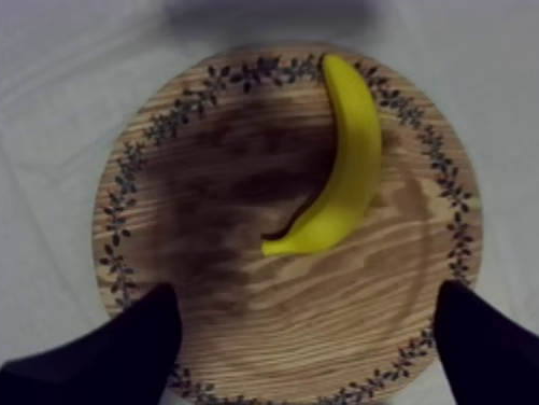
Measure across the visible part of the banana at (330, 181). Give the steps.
Actual size ≈ 12.6 cm
Edges: (307, 253), (364, 80)
Size in the image = sqrt((364 - 307)^2 + (253 - 80)^2) = 182 px
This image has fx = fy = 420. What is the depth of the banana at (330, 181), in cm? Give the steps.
Distance from the camera = focal length * actual size / size in the image = 420 * 12.6 / 182 = 29.1 cm
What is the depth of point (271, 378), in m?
0.32
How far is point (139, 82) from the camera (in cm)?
27.6
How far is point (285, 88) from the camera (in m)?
0.29
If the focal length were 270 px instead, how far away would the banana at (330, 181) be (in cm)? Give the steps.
Distance from the camera = focal length * actual size / size in the image = 270 * 12.6 / 182 = 18.7 cm
